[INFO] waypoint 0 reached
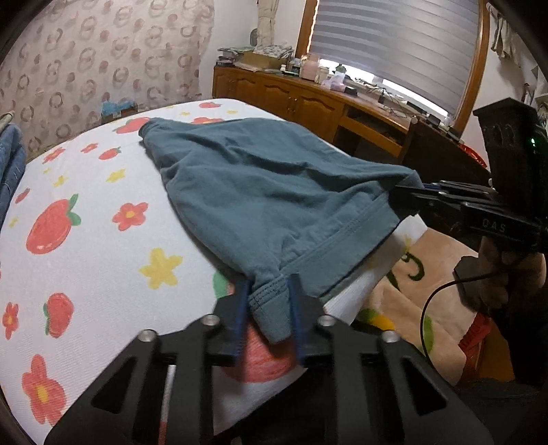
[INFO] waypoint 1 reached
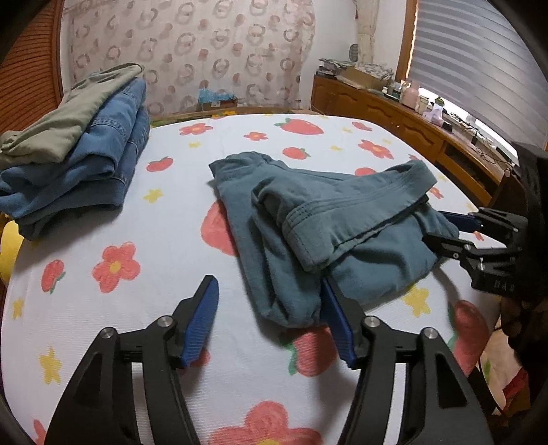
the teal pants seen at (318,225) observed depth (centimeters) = 11.1
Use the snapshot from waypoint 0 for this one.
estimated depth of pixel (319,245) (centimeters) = 14.7
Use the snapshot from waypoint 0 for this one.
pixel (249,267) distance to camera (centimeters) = 12.5
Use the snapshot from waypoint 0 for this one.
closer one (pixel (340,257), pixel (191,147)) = pixel (340,257)
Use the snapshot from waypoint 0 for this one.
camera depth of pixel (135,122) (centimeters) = 29.7
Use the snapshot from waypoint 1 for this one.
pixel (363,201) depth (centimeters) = 13.7
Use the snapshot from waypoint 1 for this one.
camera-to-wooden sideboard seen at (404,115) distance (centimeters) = 103.1
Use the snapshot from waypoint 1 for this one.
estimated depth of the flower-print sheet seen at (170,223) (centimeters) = 15.8
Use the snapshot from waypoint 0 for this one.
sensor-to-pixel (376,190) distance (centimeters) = 17.6
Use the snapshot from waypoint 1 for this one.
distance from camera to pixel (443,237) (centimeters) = 13.1
